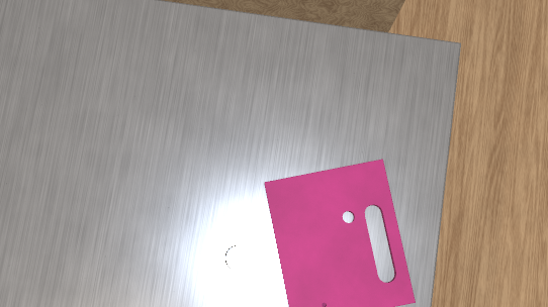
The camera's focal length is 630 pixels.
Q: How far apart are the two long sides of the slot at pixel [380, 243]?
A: ~2 centimetres
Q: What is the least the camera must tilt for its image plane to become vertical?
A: ~80 degrees
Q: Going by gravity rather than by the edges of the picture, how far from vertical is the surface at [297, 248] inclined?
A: ~90 degrees
